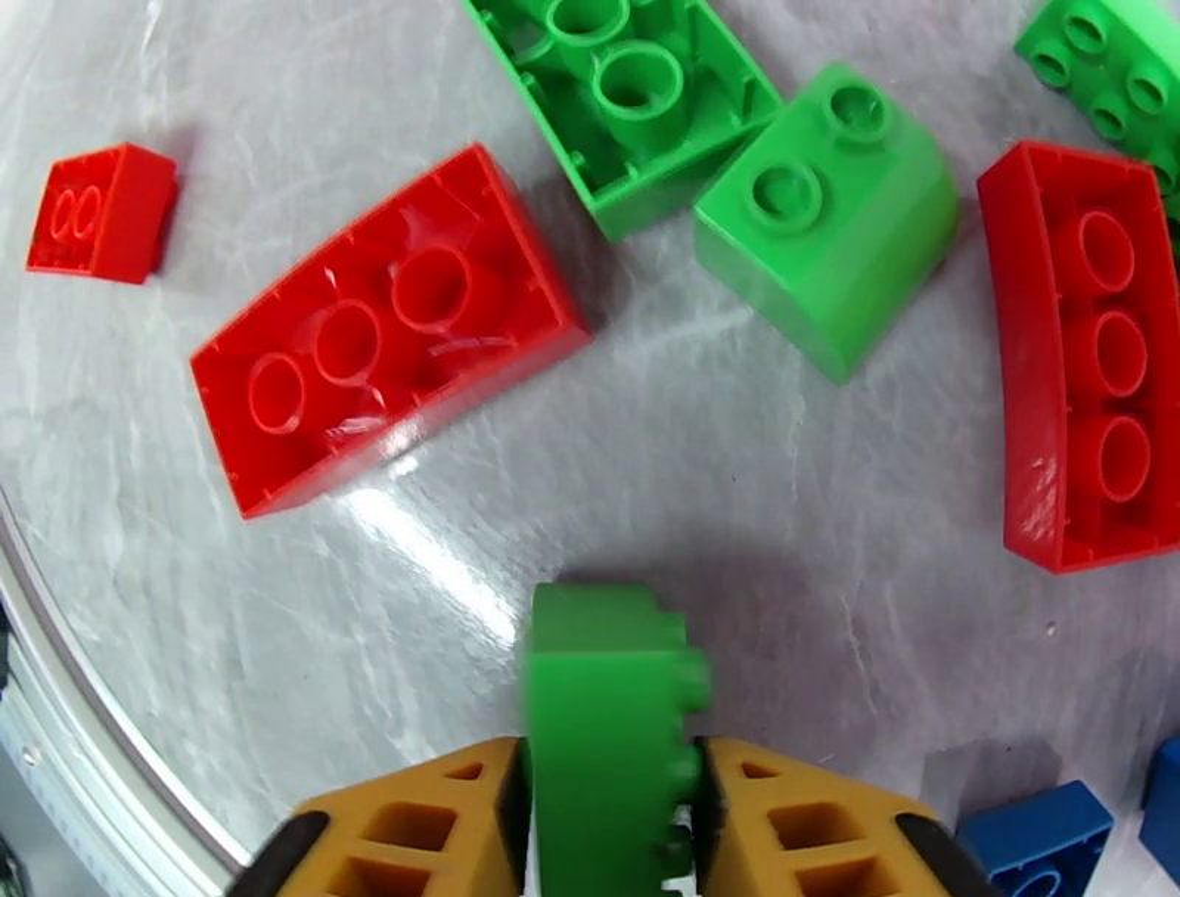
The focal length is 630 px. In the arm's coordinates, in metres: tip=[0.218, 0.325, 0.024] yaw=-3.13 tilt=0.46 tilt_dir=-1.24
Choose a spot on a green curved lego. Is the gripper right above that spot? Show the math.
Green curved lego: at (612, 674)
Going straight down, the gripper lands at: (619, 762)
Error right in the picture: about 0.002 m
Error up in the picture: about 0.024 m
Picture right, in the arm's axes = (cos(yaw), sin(yaw)) = (cos(-3.13), sin(-3.13)) = (-1.000, -0.012)
Picture up, in the arm's axes = (-sin(yaw), cos(yaw)) = (0.012, -1.000)
Move = error right * picture right + error up * picture up = 0.002 * (-1.000, -0.012) + 0.024 * (0.012, -1.000) = (-0.002, -0.024) m
Goal = tip + move = (0.218, 0.325) + (-0.002, -0.024) = (0.216, 0.301) m
Length of the move = sqrt((-0.002)^2 + (-0.024)^2) = 0.024 m
Lined up (within 0.02 m)? 0.024 >= 0.02, so no
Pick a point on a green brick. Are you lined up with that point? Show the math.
Green brick: at (825, 226)
Going straight down, the gripper lands at: (619, 762)
Error right in the picture: about 0.028 m
Error up in the picture: about 0.077 m
Picture right, in the arm's axes = (cos(yaw), sin(yaw)) = (cos(-3.13), sin(-3.13)) = (-1.000, -0.012)
Picture up, in the arm's axes = (-sin(yaw), cos(yaw)) = (0.012, -1.000)
Move = error right * picture right + error up * picture up = 0.028 * (-1.000, -0.012) + 0.077 * (0.012, -1.000) = (-0.027, -0.077) m
Goal = tip + move = (0.218, 0.325) + (-0.027, -0.077) = (0.191, 0.248) m
Length of the move = sqrt((-0.027)^2 + (-0.077)^2) = 0.082 m
Lined up (within 0.02 m)? 0.082 >= 0.02, so no
